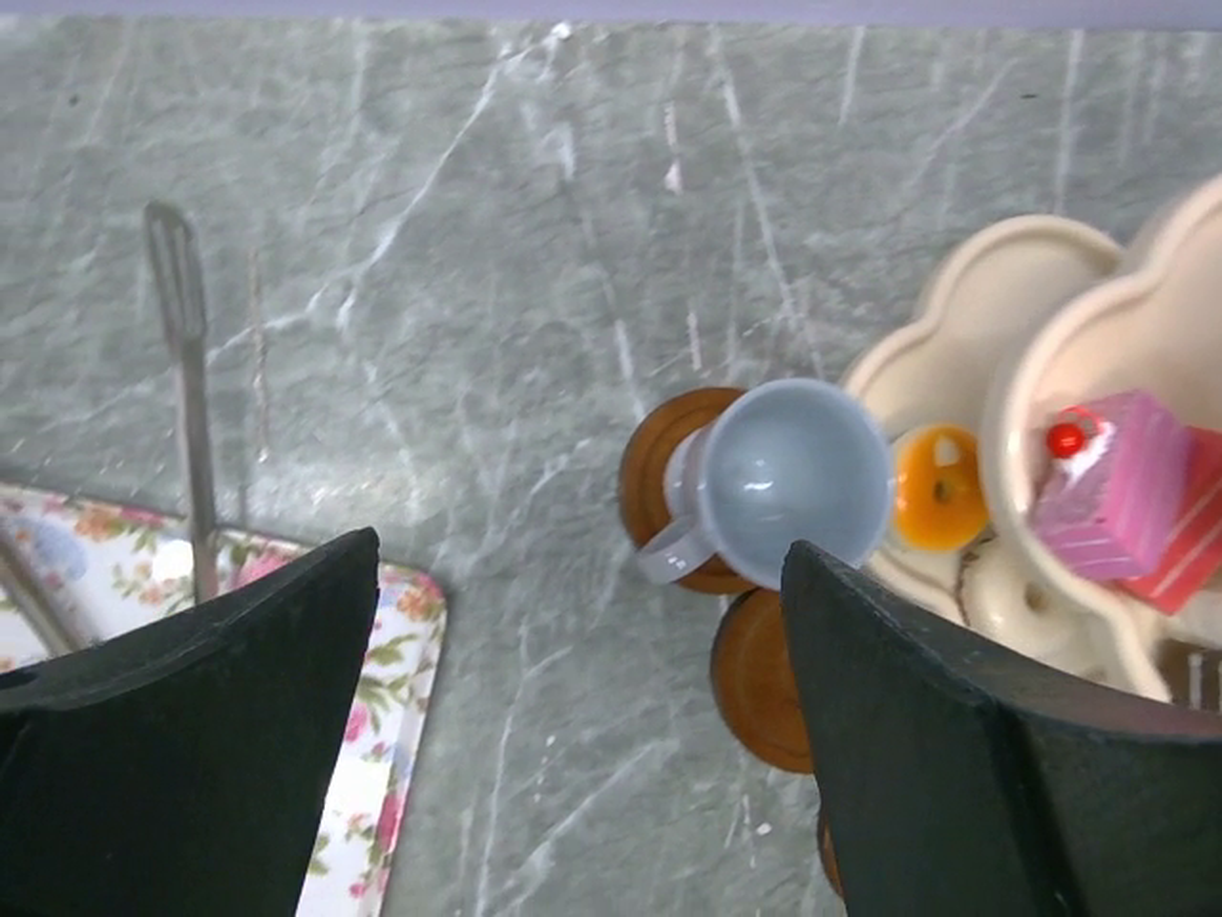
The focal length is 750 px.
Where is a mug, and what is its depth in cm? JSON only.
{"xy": [791, 467], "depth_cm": 36.1}
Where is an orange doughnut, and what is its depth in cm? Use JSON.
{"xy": [940, 495], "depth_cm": 39.0}
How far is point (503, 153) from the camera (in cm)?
39.2
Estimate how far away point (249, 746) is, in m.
0.10
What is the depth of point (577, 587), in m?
0.39
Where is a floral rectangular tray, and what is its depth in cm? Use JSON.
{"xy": [117, 562], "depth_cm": 34.6}
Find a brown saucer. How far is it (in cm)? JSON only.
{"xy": [753, 677], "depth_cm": 39.6}
